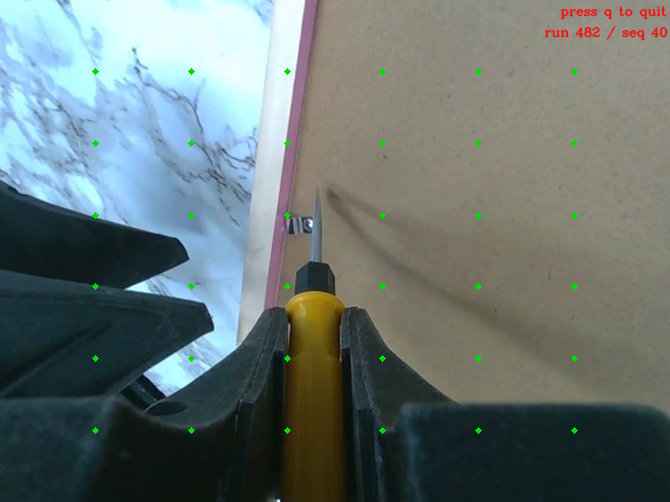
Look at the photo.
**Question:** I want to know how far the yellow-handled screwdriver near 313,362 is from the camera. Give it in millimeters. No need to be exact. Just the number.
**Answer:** 114

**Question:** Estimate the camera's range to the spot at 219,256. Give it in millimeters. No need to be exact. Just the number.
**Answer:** 259

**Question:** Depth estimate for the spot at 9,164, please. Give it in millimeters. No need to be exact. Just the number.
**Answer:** 367

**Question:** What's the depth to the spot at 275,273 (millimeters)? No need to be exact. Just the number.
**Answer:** 225

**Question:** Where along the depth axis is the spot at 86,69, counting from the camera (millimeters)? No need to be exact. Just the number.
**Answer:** 280

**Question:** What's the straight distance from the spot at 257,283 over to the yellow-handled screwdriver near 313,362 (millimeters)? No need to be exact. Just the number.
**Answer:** 139

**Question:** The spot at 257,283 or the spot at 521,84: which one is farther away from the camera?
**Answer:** spot at 257,283

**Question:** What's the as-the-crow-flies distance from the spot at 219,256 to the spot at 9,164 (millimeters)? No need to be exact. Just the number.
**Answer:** 234

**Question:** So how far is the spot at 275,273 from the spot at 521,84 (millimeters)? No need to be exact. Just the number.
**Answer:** 135

